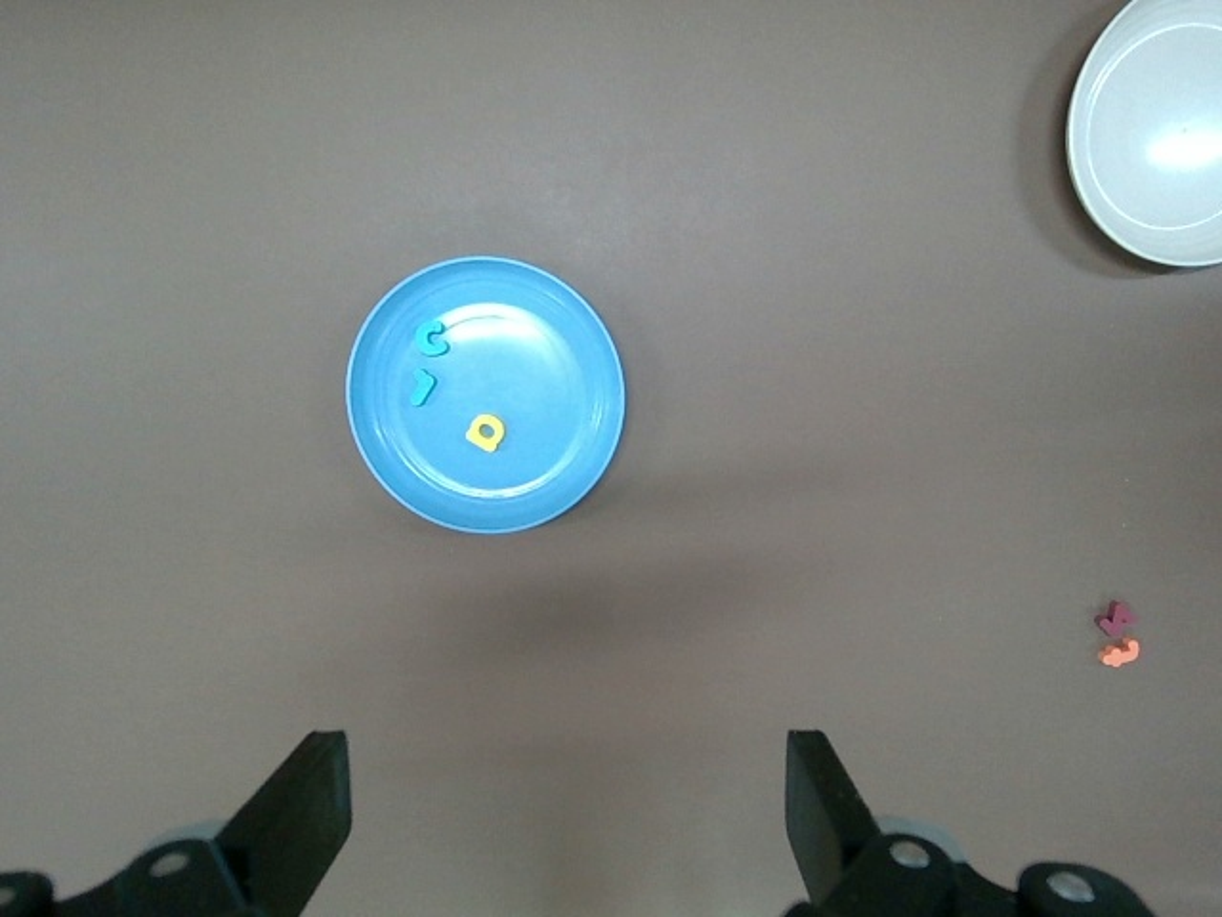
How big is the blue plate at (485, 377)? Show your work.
True size ≈ 19.8 cm
Edge pixels: (485, 256), (485, 532)
Size in the image = 532 - 256 = 276 px
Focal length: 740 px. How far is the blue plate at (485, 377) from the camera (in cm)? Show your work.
Depth = focal length * true size / size in the image = 740 * 19.8 / 276 = 53.1 cm
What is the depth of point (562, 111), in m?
0.518
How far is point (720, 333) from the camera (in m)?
0.550
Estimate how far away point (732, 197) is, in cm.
53.2
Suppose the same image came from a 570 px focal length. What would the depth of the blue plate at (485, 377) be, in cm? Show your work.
Depth = focal length * true size / size in the image = 570 * 19.8 / 276 = 40.9 cm
